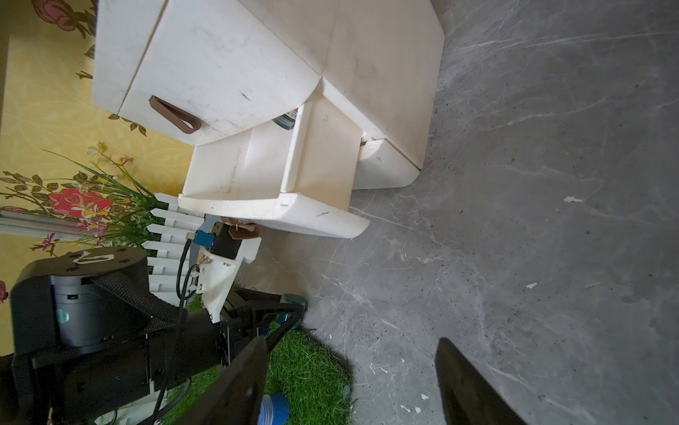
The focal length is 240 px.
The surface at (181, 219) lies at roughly sixty-five centimetres from the camera.
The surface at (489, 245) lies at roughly twenty-one centimetres from the camera.
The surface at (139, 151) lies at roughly fifty-five centimetres from the camera.
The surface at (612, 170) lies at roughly eighteen centimetres from the camera.
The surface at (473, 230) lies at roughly twenty-two centimetres from the camera.
